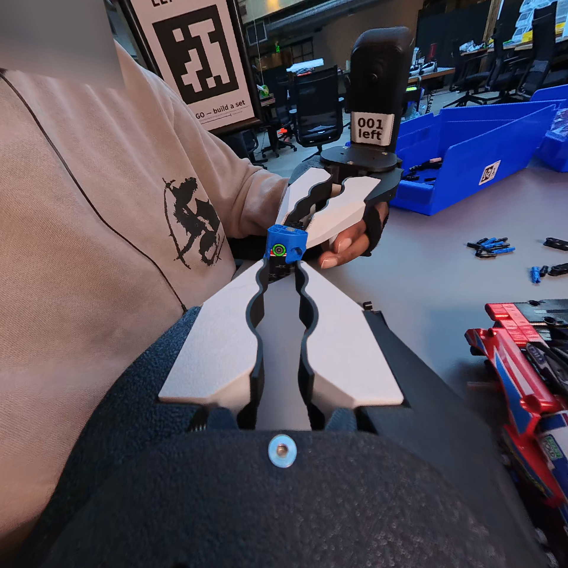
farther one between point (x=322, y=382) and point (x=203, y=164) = point (x=203, y=164)
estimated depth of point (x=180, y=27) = 54 cm
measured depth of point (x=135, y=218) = 24 cm
